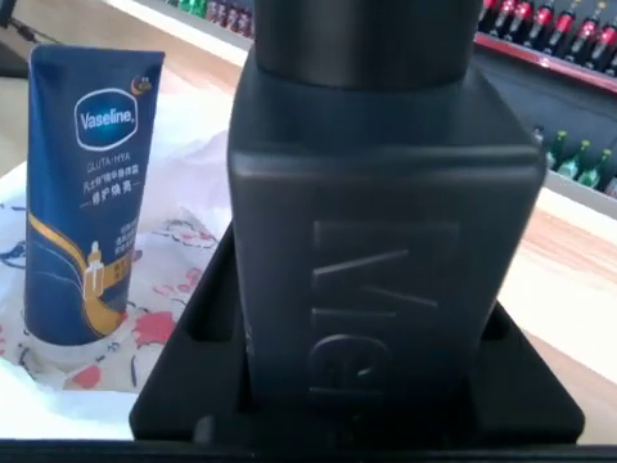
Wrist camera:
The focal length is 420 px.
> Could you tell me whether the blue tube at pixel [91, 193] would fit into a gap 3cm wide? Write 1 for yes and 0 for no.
0
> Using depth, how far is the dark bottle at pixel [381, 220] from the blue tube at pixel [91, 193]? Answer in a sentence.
The Euclidean distance from the dark bottle at pixel [381, 220] to the blue tube at pixel [91, 193] measures 20.4cm.
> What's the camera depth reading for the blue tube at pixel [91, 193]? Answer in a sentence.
The blue tube at pixel [91, 193] is at a depth of 21.6cm.
